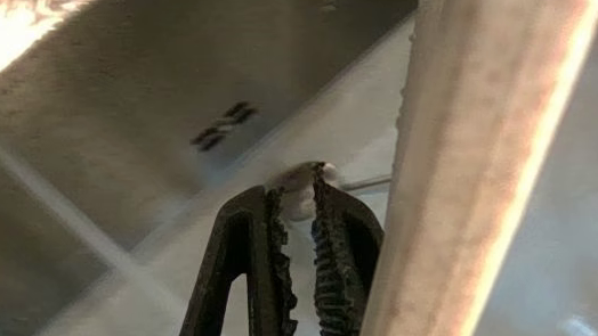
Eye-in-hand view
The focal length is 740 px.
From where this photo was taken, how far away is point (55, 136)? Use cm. I'd say 52.9 cm.
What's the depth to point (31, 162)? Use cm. Somewhere near 51.9 cm.
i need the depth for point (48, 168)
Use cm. Somewhere near 51.7 cm.
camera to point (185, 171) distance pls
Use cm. Point (185, 171) sits about 51.5 cm away.
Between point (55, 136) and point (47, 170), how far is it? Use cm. Straight line: 2.8 cm.
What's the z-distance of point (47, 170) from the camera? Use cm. 51.6 cm.
